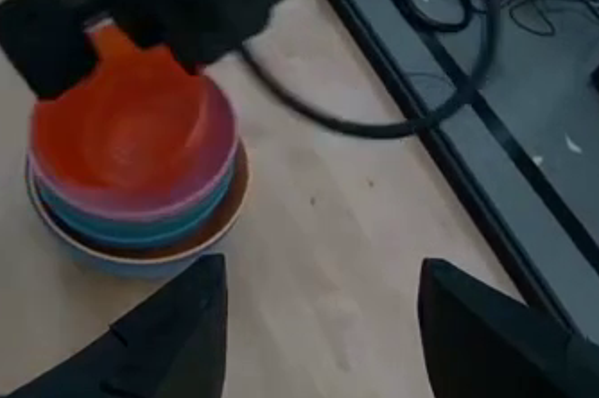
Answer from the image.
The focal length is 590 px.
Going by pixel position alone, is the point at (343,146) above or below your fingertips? Above.
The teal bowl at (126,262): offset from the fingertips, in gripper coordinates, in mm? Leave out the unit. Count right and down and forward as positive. [-105, 143, 278]
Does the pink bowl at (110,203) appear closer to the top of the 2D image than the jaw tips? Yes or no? Yes.
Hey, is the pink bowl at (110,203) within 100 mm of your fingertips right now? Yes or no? No.
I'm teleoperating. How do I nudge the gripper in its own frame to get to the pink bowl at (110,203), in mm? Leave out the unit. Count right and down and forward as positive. [-111, 94, 269]
